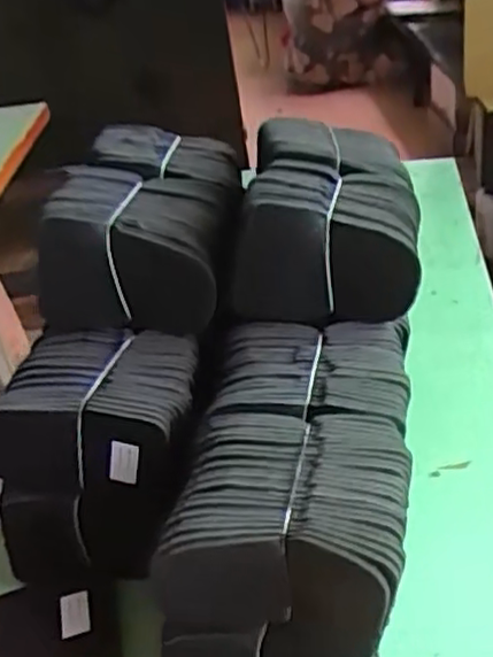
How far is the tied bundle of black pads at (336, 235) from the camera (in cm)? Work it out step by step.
Edge pixels: (320, 122), (320, 326)
Real size ≈ 18.6 cm
Apparent size = 326 - 122 = 204 px
Focal length ≈ 760 px
Depth = focal length · real size / apparent size = 760 · 18.6 / 204 = 69.3 cm
